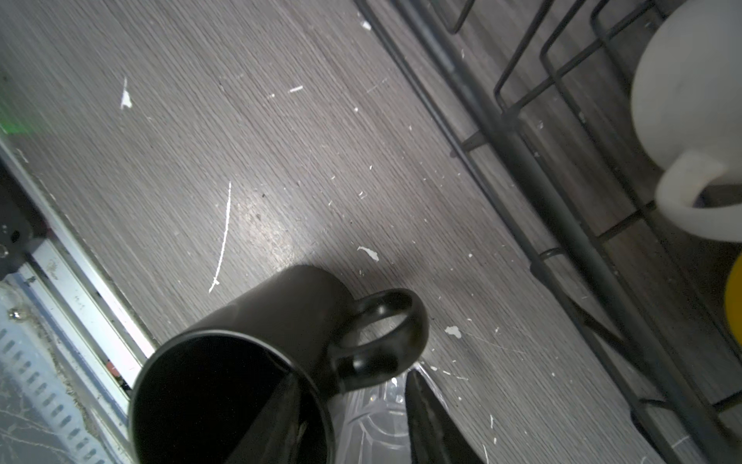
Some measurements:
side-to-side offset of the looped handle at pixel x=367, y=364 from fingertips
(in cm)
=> Close to 0.6 centimeters to the right.
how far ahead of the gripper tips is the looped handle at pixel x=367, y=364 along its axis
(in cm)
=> 0.6 centimeters forward.
